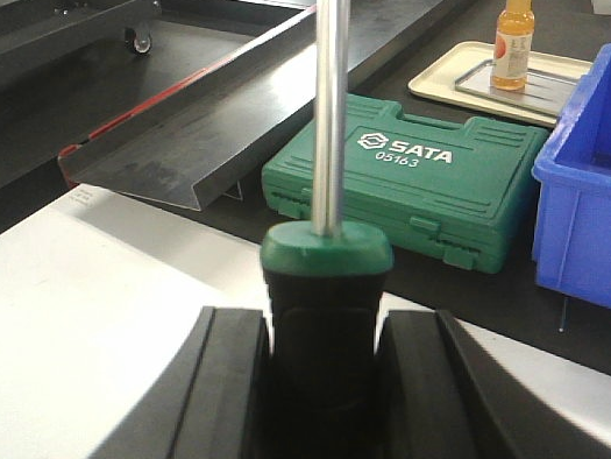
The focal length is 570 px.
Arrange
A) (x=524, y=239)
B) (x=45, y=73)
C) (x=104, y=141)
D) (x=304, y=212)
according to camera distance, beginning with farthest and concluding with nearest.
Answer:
(x=45, y=73)
(x=104, y=141)
(x=304, y=212)
(x=524, y=239)

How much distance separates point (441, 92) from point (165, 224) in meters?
0.543

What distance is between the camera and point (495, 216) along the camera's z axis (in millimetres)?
658

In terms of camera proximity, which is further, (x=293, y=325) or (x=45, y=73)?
(x=45, y=73)

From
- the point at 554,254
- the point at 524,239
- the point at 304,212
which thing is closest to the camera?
the point at 554,254

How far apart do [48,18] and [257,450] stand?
71.75 inches

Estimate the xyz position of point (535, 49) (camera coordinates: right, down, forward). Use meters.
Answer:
(0.478, -0.374, 1.163)

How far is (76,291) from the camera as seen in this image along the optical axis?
796mm

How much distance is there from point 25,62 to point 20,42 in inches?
9.90

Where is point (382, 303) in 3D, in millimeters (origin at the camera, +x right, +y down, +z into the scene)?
(95, 91, 712)

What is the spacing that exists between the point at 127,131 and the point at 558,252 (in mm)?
714

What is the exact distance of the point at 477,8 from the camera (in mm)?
1369

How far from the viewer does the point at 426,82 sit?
1.075m

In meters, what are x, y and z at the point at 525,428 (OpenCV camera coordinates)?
(0.029, 0.026, 0.078)

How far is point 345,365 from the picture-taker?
4.02 inches

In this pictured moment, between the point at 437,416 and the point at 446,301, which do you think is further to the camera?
the point at 446,301

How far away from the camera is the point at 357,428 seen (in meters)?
0.107

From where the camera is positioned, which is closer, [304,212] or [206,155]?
[304,212]

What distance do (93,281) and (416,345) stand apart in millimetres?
774

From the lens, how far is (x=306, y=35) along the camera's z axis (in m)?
1.305

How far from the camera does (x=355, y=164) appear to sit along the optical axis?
76.9cm

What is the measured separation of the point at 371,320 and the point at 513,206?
622 mm

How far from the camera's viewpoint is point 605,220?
56.2cm
